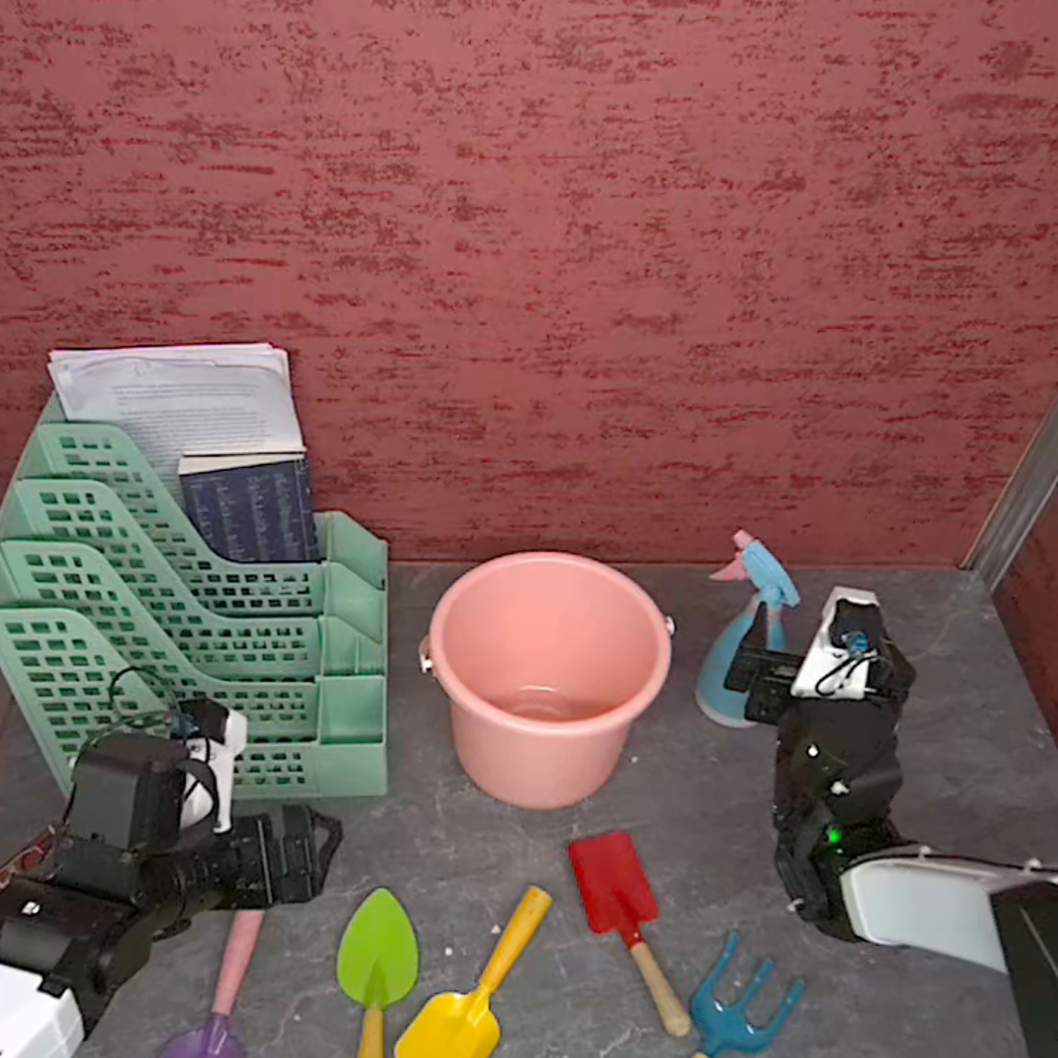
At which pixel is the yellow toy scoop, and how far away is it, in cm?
(447, 1043), 86.9 cm
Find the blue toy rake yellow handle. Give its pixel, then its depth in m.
(724, 1031), 0.894 m
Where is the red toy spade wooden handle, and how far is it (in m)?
(620, 897), 0.962 m
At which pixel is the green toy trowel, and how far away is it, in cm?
(377, 943), 92.7 cm
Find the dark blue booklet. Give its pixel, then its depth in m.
(254, 514), 1.100 m
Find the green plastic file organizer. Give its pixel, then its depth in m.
(97, 606), 0.922 m
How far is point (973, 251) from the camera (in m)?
0.959
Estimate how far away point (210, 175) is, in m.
0.898
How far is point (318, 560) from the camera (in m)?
1.129
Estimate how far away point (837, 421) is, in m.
1.106
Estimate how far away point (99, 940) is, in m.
0.548
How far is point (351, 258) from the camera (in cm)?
96.0
